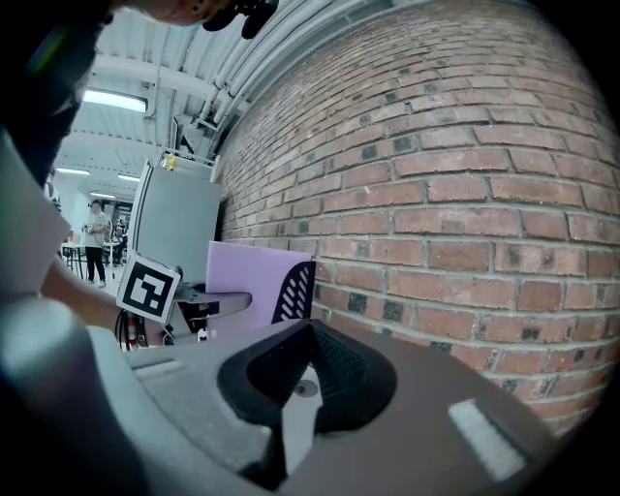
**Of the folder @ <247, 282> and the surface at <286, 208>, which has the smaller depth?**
The folder @ <247, 282>

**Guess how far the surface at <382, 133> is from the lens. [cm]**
28.5 centimetres

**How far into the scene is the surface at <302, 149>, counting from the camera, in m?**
0.472 metres

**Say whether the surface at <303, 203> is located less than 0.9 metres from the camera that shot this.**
Yes

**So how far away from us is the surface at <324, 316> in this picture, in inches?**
14.0 inches

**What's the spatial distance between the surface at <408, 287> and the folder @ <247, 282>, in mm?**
296 millimetres

